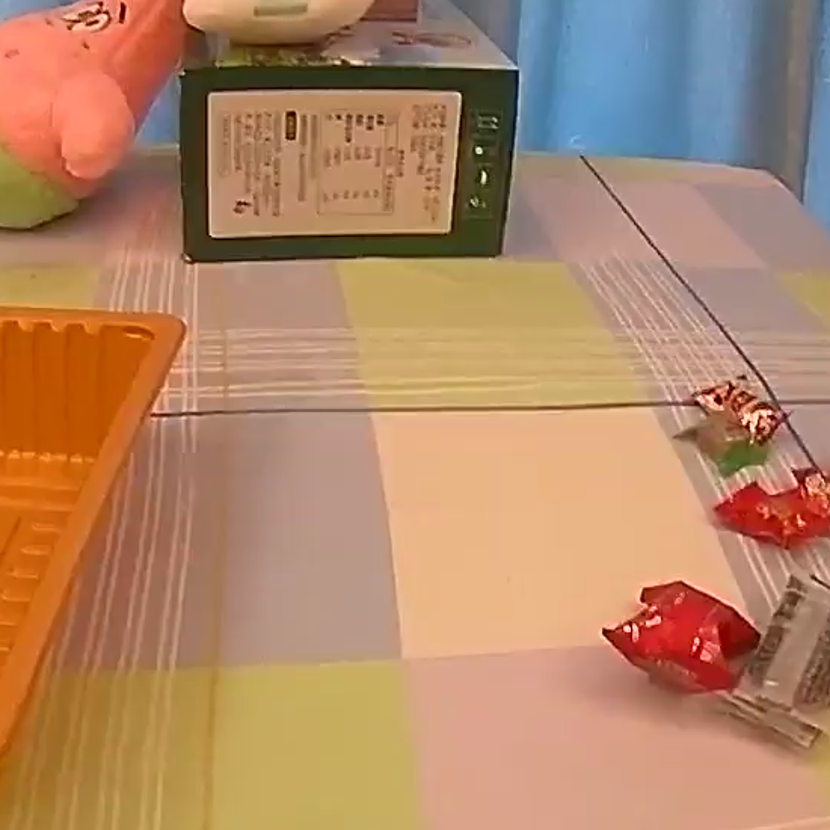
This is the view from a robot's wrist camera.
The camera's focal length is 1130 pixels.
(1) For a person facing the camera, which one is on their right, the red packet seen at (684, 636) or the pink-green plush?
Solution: the pink-green plush
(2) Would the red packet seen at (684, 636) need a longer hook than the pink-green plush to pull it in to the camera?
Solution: no
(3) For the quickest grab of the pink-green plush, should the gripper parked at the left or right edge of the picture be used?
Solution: left
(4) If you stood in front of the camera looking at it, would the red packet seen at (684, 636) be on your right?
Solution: no
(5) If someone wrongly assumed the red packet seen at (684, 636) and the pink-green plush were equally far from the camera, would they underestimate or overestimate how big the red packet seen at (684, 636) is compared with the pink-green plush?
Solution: overestimate
